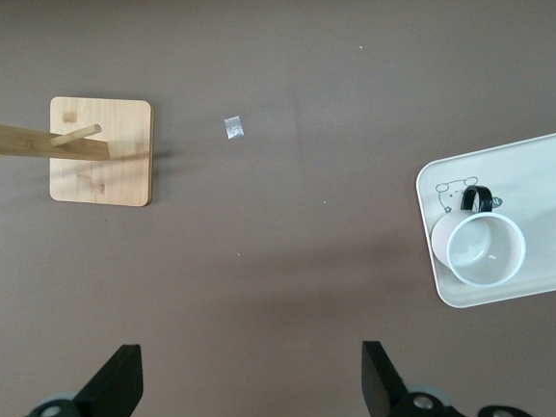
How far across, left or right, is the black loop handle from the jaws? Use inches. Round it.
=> 11 in to the right
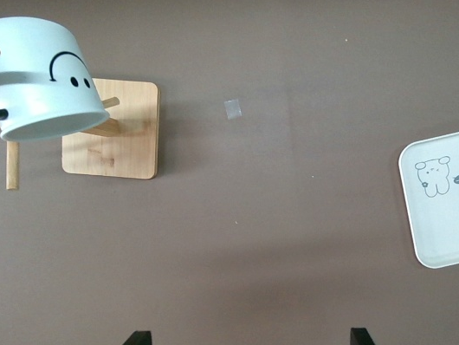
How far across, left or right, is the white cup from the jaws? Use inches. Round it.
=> 8 in to the left
